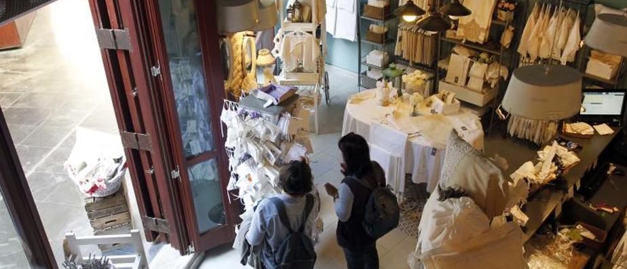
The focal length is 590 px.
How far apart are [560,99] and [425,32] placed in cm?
412

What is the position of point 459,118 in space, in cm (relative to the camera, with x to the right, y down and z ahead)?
(146, -16, 592)

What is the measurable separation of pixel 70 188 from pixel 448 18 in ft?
15.5

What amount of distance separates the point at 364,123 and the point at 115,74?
8.24ft

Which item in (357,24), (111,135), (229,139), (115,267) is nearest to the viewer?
(115,267)

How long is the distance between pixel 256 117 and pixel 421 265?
75.9 inches

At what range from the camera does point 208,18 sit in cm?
468

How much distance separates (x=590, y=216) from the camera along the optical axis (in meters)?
4.72

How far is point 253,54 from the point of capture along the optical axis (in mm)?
5825

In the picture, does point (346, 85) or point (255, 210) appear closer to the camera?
point (255, 210)

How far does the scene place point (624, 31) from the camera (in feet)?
14.4

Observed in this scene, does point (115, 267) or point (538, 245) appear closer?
point (115, 267)

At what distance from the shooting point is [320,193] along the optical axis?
6345 millimetres

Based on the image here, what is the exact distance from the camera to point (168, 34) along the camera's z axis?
4559 millimetres

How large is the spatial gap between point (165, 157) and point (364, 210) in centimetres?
177

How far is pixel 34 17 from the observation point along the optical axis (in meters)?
12.8

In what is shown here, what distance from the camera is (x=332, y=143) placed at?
24.1 ft

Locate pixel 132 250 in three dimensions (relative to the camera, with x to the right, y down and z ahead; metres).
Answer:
(-1.62, 1.04, 5.25)

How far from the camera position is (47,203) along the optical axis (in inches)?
248

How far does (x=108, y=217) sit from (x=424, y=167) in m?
2.98

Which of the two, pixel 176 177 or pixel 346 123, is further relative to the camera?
pixel 346 123

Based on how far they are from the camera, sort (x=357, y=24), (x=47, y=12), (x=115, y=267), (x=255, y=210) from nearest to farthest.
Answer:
(x=115, y=267), (x=255, y=210), (x=357, y=24), (x=47, y=12)

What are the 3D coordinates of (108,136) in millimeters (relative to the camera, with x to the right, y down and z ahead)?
(-2040, 25, 5871)
